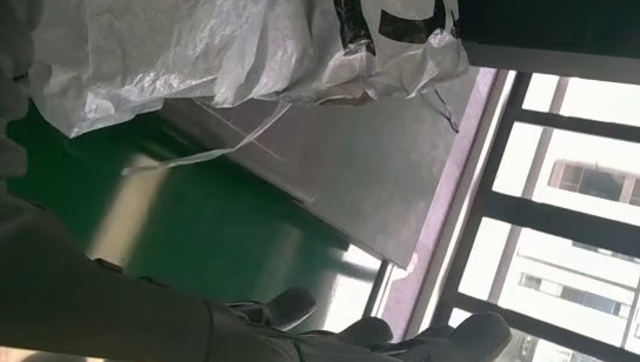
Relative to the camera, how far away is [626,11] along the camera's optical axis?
1.104 feet

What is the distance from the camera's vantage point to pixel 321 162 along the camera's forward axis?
1.519ft

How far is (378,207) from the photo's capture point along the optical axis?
24.89 inches

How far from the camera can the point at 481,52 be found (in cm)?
39.9

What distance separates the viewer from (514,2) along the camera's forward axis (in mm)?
386

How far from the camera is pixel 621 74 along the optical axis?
1.127 feet

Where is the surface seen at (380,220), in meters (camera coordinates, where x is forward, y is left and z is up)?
(0.644, -0.079, -0.051)

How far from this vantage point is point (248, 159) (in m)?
0.391

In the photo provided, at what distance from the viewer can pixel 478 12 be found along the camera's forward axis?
1.316 feet

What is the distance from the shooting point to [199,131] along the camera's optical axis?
1.140ft
